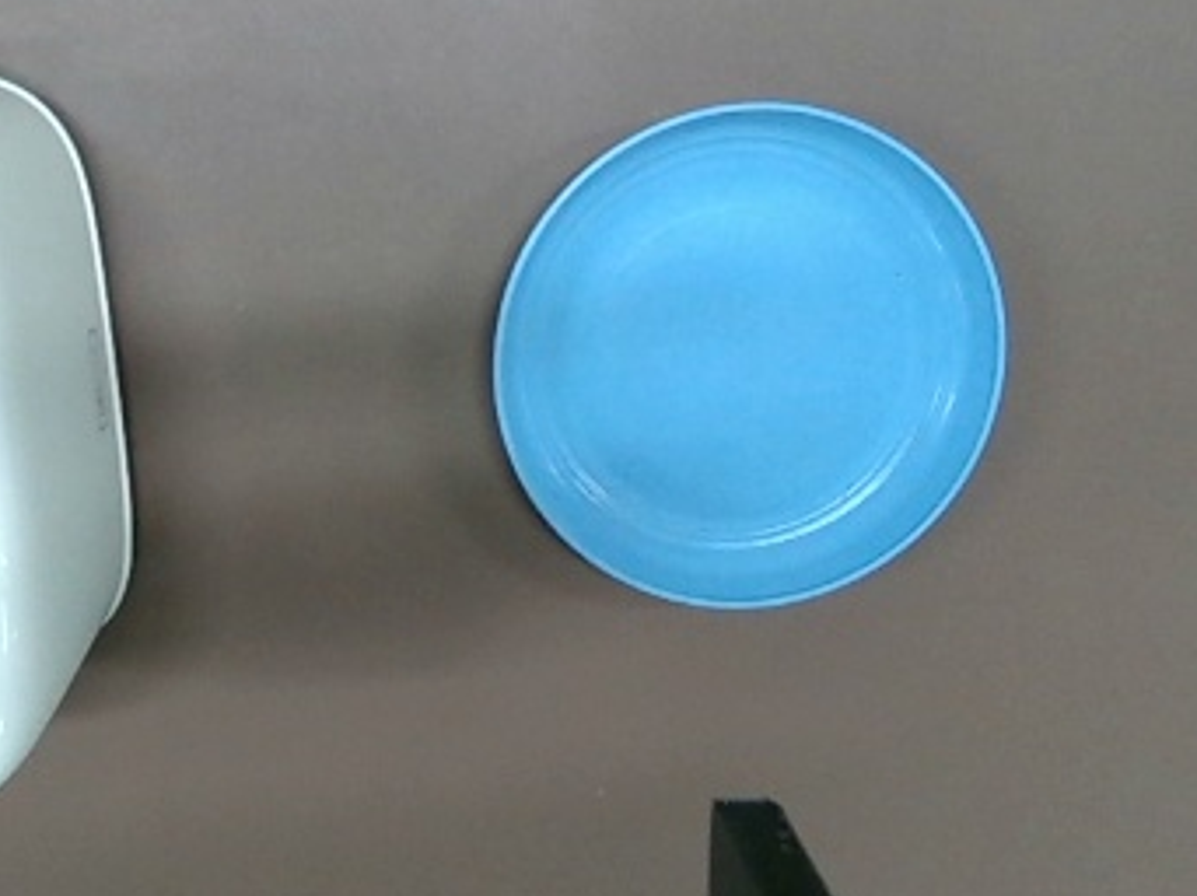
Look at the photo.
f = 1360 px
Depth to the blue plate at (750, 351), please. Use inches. 21.2 inches.
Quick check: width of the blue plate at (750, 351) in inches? 7.8 inches.
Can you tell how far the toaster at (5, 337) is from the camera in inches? 15.4 inches.
